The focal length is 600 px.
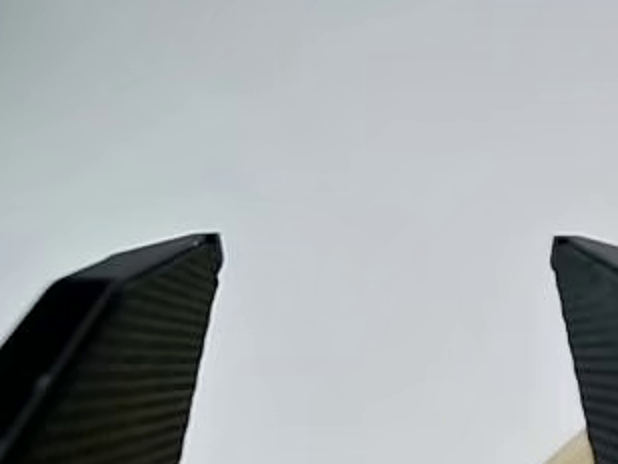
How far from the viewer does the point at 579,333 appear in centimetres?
8.9

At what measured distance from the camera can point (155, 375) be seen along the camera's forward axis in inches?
3.24

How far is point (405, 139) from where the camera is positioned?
56.7cm

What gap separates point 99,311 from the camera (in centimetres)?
7.2

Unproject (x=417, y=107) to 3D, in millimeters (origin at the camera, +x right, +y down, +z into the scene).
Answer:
(103, -119, 561)

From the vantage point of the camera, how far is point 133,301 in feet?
0.247

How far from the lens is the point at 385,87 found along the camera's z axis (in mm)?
571

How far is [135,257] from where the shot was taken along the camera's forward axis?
0.282 feet

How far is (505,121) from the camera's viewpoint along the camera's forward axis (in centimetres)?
52.7

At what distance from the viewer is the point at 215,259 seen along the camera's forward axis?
101 millimetres
